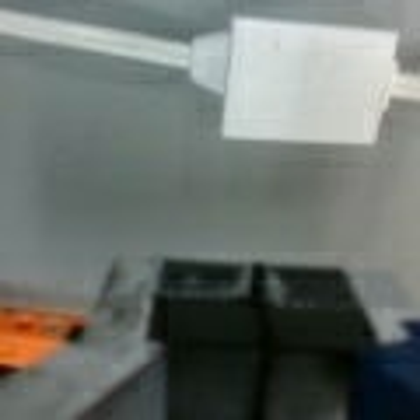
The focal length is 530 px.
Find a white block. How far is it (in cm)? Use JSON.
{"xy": [288, 82], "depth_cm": 13.9}
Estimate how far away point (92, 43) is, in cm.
15.2
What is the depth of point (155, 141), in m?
0.174
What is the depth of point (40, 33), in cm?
15.1
